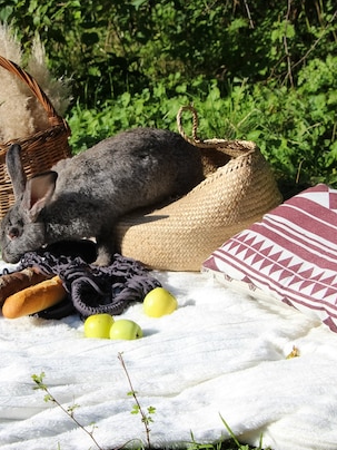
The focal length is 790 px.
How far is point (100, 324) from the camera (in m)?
3.336
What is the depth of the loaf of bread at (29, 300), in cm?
351.2
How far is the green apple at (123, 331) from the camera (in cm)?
327.9
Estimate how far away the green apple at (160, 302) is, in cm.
348.2
